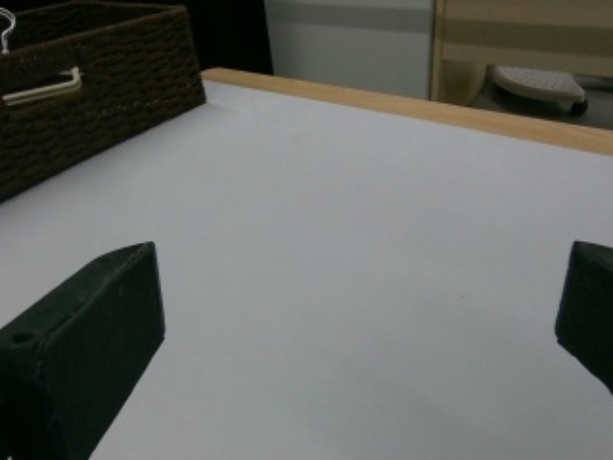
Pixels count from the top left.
The surface at (73,79) and the surface at (140,131) are 0.09 m apart.
Judging by eye, the surface at (431,213) is 0.32 m from the camera.
Straight-line distance, the surface at (491,96) to the surface at (244,395): 1.97 m.
As for the surface at (244,395) and the surface at (154,68), the farther away is the surface at (154,68).
The picture puts the surface at (140,131) at a depth of 0.51 m.
From the lens, the surface at (491,96) is about 1.84 m away.
